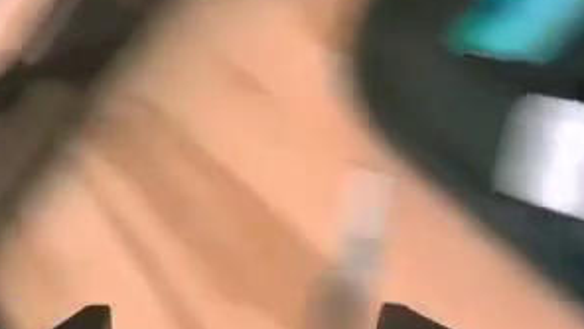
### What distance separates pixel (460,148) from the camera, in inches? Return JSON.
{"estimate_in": 13.3}

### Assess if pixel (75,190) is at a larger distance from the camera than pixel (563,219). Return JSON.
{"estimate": true}

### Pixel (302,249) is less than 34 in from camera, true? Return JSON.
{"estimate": true}

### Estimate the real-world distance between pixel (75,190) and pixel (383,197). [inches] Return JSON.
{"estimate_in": 9.5}

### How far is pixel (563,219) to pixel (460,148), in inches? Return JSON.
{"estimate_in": 2.2}

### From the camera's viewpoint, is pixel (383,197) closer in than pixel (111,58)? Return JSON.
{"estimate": true}

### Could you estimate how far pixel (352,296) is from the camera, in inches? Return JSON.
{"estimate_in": 14.2}

